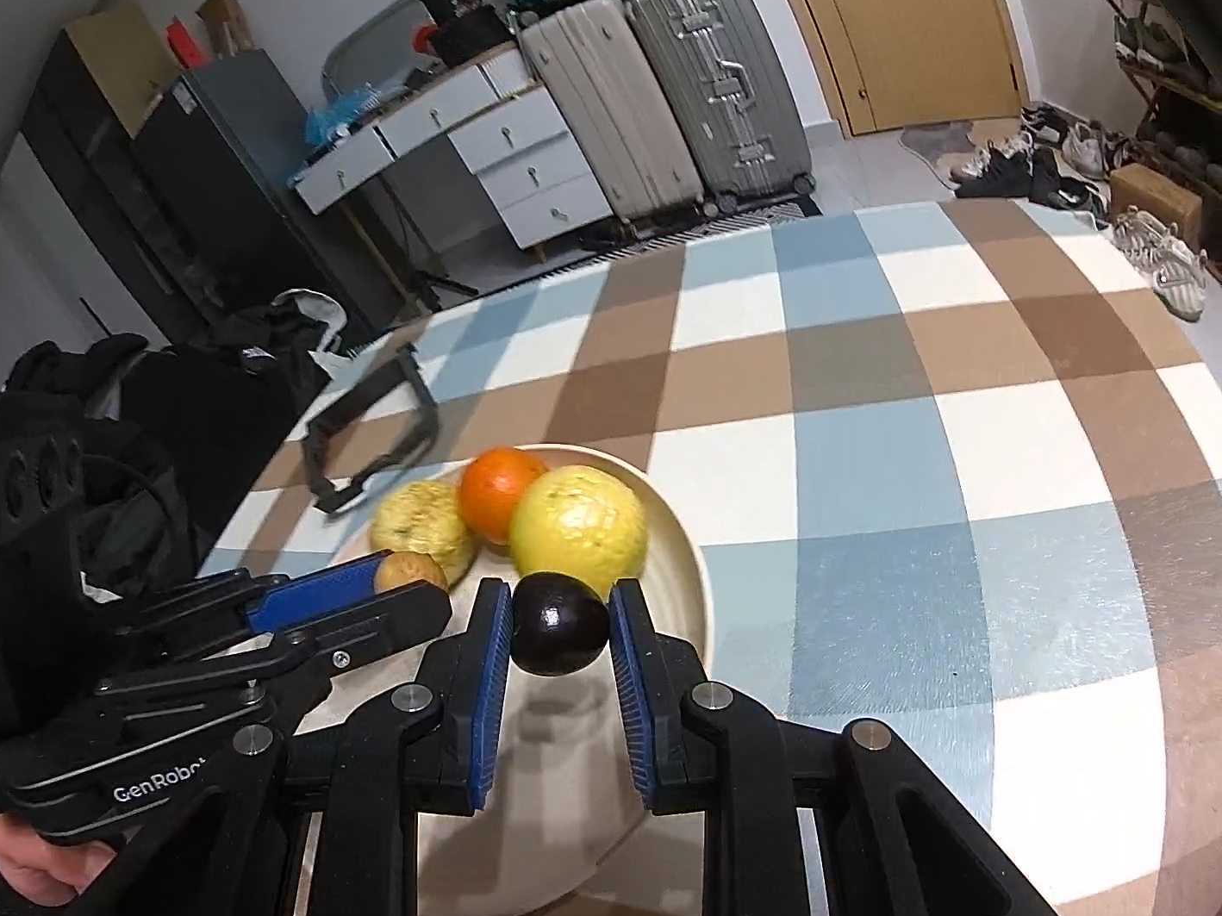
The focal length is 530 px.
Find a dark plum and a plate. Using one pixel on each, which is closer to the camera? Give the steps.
Dark plum: pixel (561, 625), depth ~ 11.2 cm
Plate: pixel (684, 563), depth ~ 16.6 cm
Depths: 11.2 < 16.6
Closer to the camera: dark plum
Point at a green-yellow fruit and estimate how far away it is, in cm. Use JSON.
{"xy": [581, 524], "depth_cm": 16.8}
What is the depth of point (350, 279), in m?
1.942
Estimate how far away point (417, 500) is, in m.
0.219
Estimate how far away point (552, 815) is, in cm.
14.2
